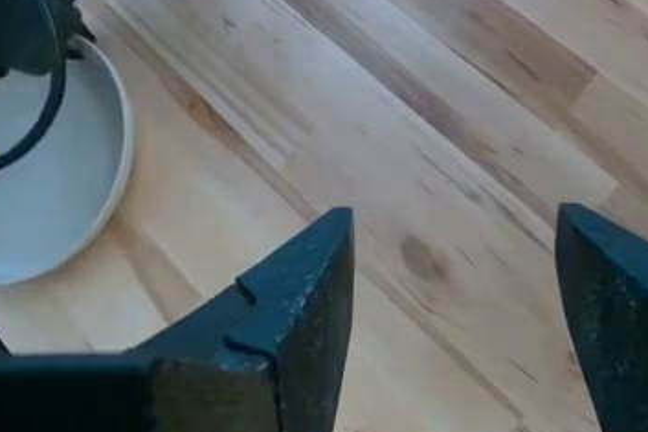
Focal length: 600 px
Is the fingertip distance to the plate @ 33,192 shorter than 200 millimetres? True or false?
false

